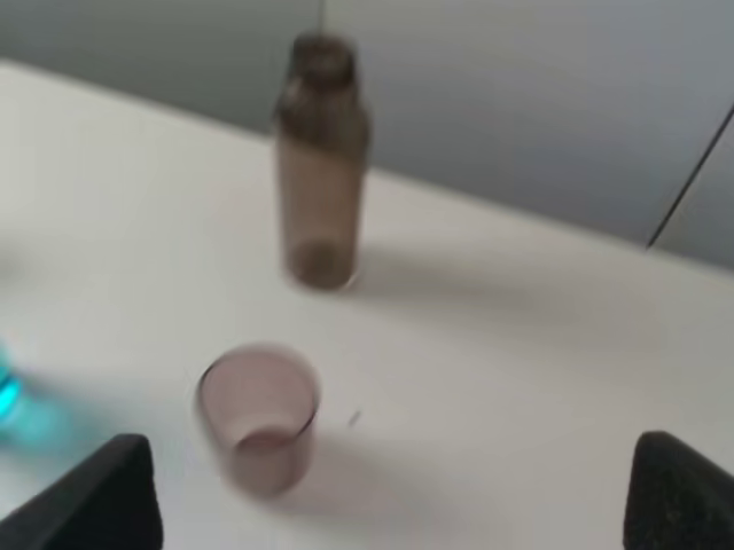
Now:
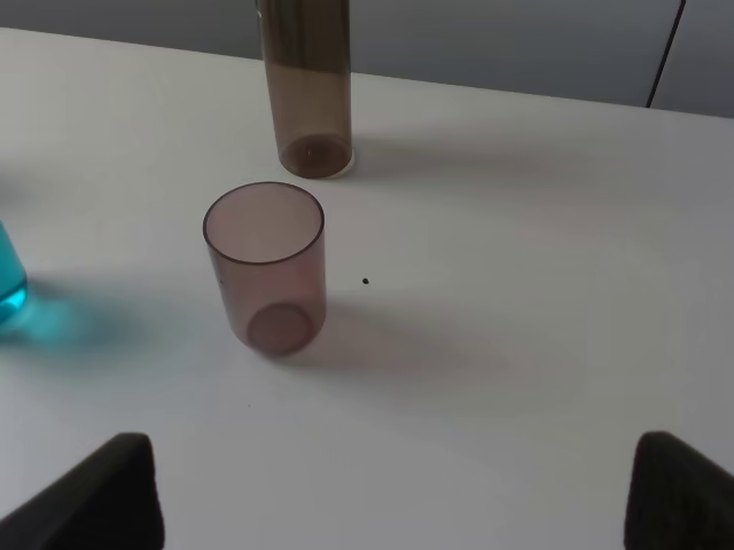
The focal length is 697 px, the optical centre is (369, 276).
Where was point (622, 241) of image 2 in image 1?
[608, 415]
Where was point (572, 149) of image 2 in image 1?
[576, 294]
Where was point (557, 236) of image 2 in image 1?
[547, 400]
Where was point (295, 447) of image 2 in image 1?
out of view
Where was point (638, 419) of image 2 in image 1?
out of view
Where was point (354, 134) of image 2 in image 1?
[362, 243]
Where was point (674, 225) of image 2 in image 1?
[662, 402]
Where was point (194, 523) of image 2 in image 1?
out of view
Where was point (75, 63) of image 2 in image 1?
[91, 114]
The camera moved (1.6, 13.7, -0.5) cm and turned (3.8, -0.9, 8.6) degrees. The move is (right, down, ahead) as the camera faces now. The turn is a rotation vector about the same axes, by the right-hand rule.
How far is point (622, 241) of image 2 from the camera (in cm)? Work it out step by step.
Same point in image 1: (608, 415)
Lens distortion: small
Corrected for the turn = (608, 415) rotated by (-3.8, 0.9, -8.6) degrees = (646, 425)
Shift in y = 425 - 241 = 184 px
Pixels from centre = 425 - 276 = 149 px
Depth = (focal length * move down - pixels from centre * move ahead) / shift = (697 * 13.7 - 149 * (-0.5)) / 184 = (9548.9 - (-74.5)) / 184 = 9623.4 / 184 = 52.3 cm
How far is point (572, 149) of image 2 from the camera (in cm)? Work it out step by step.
Same point in image 1: (576, 294)
Lens distortion: small
Corrected for the turn = (576, 294) rotated by (-3.8, 0.9, -8.6) degrees = (592, 308)
Shift in y = 308 - 149 = 159 px
Pixels from centre = 308 - 276 = 32 px
Depth = (focal length * move down - pixels from centre * move ahead) / shift = (697 * 13.7 - 32 * (-0.5)) / 159 = (9548.9 - (-16)) / 159 = 9564.9 / 159 = 60.2 cm
